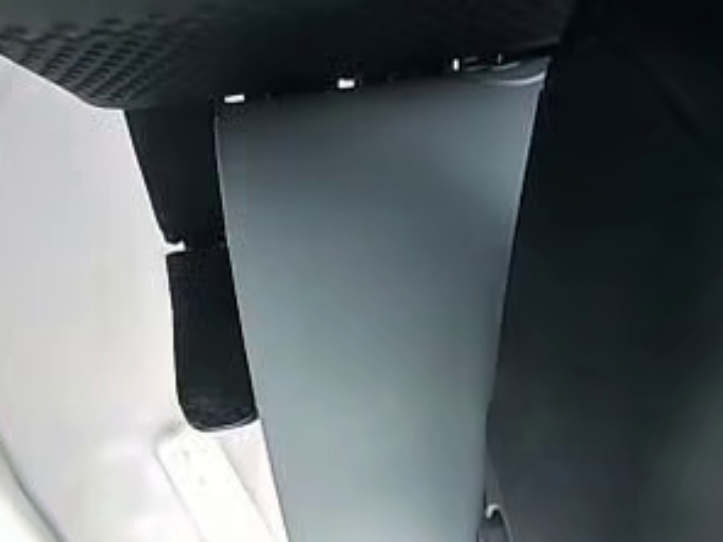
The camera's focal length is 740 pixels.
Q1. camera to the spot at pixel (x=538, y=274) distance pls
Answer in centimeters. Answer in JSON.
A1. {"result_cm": 6.8}

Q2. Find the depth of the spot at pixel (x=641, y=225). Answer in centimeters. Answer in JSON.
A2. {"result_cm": 5.6}

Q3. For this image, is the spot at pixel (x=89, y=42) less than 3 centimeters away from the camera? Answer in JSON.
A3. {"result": false}

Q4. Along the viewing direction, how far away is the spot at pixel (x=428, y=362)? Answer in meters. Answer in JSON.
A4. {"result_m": 0.090}

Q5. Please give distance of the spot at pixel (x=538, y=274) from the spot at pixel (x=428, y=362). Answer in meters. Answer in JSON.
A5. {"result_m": 0.026}

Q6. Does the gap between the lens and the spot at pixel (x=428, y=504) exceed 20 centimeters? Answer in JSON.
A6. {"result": false}

